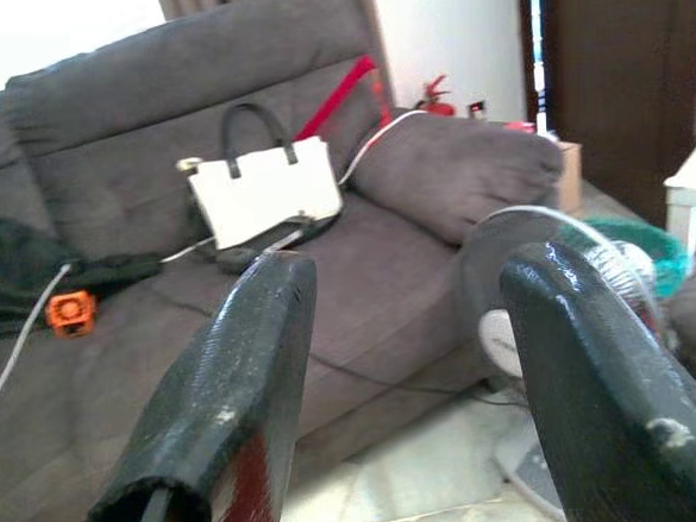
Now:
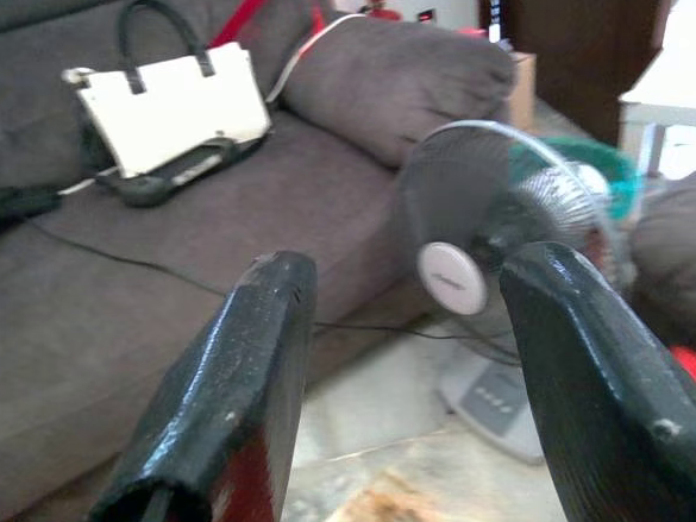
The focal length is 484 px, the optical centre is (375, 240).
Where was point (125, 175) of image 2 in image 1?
[219, 245]
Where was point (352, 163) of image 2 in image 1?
[416, 240]
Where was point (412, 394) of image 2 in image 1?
[467, 461]
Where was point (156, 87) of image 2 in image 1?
[249, 173]
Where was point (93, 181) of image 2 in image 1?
[191, 250]
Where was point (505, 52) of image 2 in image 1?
[552, 143]
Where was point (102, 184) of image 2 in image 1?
[200, 253]
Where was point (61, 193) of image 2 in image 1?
[165, 260]
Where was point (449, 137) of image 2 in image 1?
[505, 219]
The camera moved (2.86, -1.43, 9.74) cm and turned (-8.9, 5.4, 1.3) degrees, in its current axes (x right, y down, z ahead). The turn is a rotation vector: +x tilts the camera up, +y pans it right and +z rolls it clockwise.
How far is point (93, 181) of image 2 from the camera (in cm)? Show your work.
Match in image 1: (191, 250)
Lens distortion: small
Without the rotation = (191, 250) rotated by (8.9, -5.4, -1.3) degrees = (134, 178)
Disparity in x = 134 - 93 = 41 px
Pixels from centre = 134 - 375 = -241 px
Depth = (focal length × move right - pixels from centre × move ahead) / disparity = (484 × 2.86 - (-241) × 9.74) / 41 = (1384.24 - (-2347.34)) / 41 = 3731.58 / 41 = 91.0 cm
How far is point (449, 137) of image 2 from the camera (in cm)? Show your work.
Match in image 1: (505, 219)
Lens distortion: small
Without the rotation = (505, 219) rotated by (8.9, -5.4, -1.3) degrees = (458, 141)
Disparity in x = 458 - 449 = 9 px, too small to triangulate
Depth ≈ 59.5 cm
